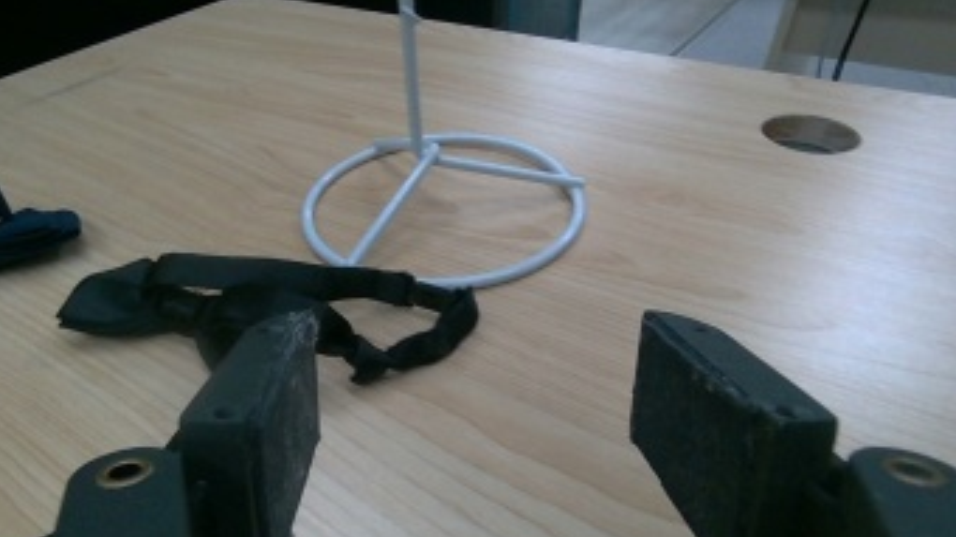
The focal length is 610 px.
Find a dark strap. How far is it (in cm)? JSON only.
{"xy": [192, 293], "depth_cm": 23.5}
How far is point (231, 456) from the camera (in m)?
0.069
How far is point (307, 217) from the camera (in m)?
0.293
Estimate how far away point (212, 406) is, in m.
0.072
